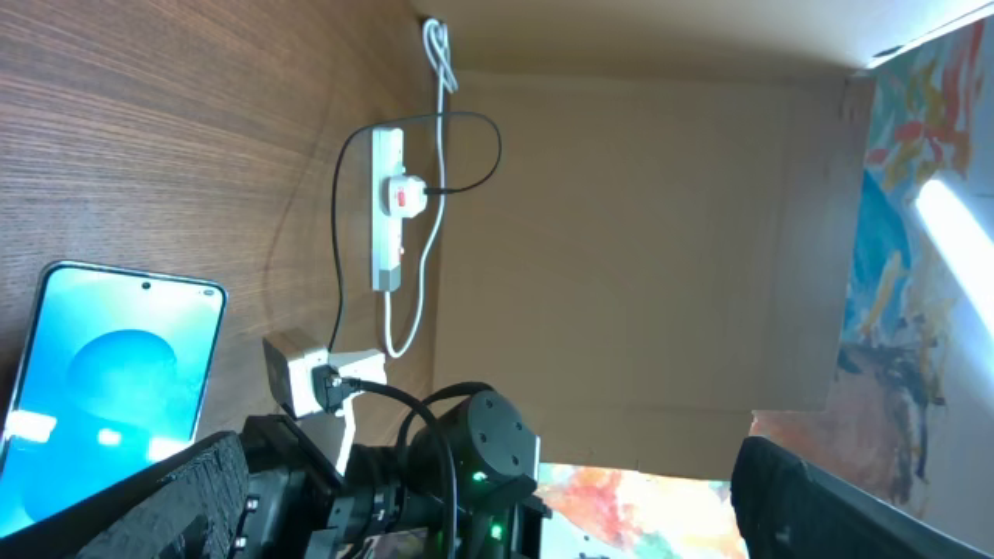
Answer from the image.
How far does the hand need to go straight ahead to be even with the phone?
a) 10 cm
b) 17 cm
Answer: a) 10 cm
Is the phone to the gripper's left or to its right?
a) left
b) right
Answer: a) left
